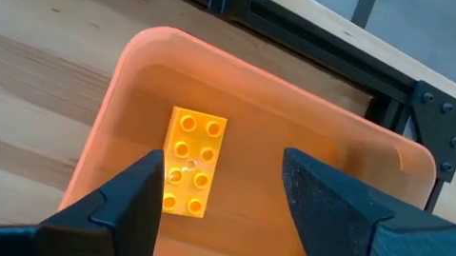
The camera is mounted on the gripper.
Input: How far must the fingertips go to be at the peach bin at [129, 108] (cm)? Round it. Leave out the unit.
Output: 11
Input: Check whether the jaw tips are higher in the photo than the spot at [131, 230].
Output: yes
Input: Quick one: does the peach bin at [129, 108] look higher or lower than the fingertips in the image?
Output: higher
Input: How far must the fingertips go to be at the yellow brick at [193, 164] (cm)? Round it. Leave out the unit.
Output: 8
